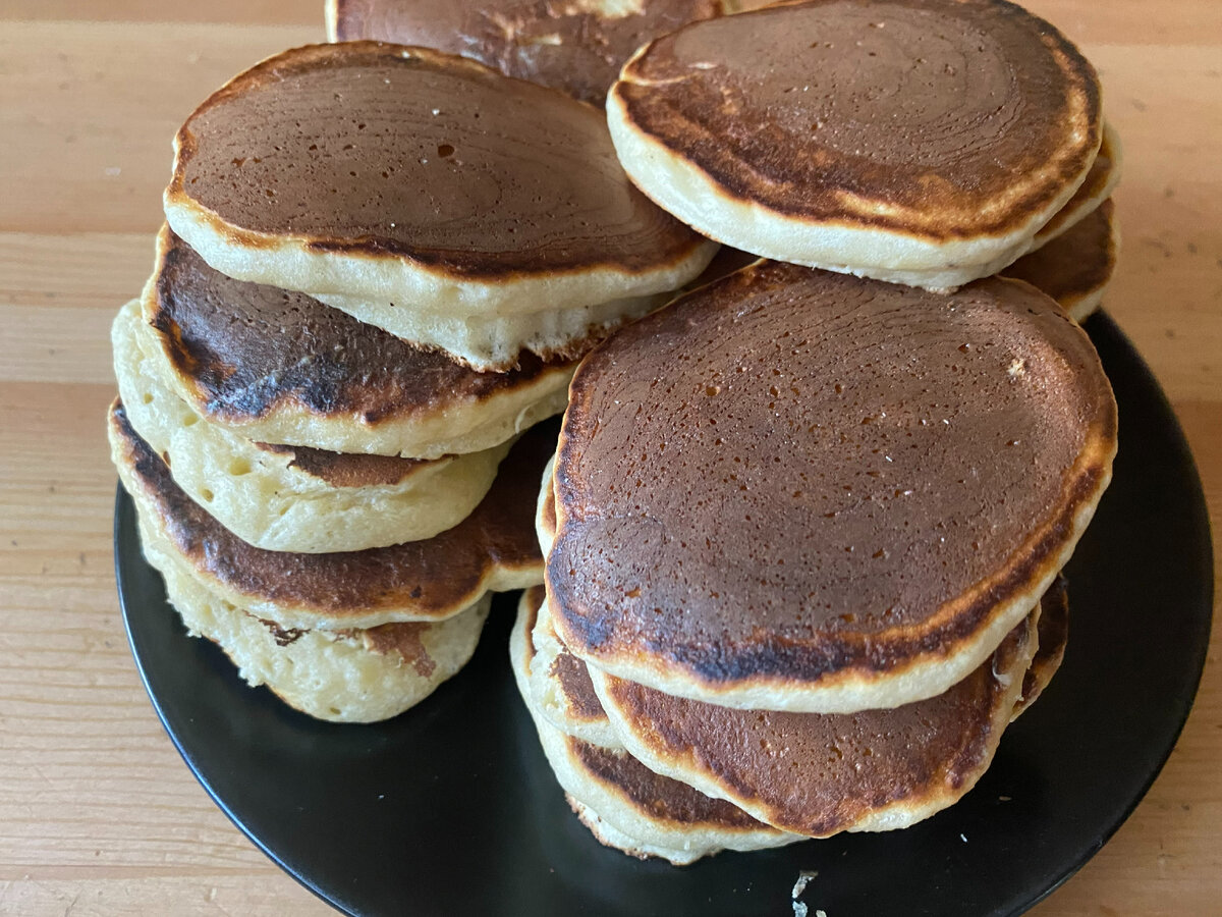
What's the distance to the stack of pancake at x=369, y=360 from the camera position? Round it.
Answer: 0.28 metres
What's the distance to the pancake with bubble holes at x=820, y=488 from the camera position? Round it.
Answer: 0.26 metres
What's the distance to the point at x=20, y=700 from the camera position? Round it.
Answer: 0.35 metres
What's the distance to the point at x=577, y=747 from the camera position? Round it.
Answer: 0.29 metres
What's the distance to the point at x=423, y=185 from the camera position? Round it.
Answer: 0.27 metres
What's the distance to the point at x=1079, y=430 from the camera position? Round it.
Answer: 0.27 metres
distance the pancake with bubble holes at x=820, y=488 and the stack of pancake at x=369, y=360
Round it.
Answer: 0.09 metres
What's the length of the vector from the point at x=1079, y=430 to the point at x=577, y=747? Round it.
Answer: 0.12 metres
